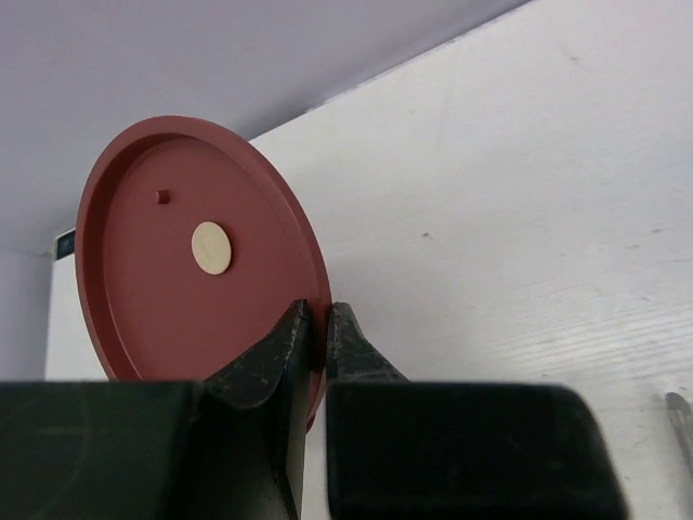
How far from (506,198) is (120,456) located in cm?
32.8

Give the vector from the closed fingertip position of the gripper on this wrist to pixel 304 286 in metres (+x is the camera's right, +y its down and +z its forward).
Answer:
(-0.006, -0.009, 0.001)

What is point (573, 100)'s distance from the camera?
12.33 inches

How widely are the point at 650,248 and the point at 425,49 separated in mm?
256

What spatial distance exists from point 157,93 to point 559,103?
13.70 inches

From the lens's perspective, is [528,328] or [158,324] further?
[528,328]

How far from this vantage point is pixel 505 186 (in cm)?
32.1

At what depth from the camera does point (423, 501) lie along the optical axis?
2.9 cm

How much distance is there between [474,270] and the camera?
31.7 cm

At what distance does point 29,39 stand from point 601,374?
47.3cm

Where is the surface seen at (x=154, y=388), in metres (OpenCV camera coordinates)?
(-0.015, 0.010, 0.034)

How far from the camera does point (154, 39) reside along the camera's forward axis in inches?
13.47

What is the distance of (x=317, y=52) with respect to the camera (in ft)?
1.264

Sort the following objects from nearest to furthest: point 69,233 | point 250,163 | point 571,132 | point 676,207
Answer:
point 250,163
point 676,207
point 571,132
point 69,233

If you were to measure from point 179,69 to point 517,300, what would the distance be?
0.342 meters

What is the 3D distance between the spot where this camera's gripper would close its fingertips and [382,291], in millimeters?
202

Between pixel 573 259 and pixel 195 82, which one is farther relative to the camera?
pixel 195 82

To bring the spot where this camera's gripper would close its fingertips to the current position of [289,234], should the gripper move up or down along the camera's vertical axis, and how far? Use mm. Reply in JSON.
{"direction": "up", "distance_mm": 26}

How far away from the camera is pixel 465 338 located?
1.011ft

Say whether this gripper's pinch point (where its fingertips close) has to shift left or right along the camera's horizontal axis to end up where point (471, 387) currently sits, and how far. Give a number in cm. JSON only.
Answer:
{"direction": "right", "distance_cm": 1.6}

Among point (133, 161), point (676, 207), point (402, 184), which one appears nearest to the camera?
point (133, 161)

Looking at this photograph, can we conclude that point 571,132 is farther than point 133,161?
Yes

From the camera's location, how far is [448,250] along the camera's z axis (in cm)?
33.0

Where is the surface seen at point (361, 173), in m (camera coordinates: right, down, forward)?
(0.021, -0.081, 0.384)

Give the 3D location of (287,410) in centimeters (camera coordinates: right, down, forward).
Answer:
(-0.9, 2.6, 7.6)

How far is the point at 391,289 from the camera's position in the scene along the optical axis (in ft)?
1.128

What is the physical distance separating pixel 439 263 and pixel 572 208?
0.100 metres
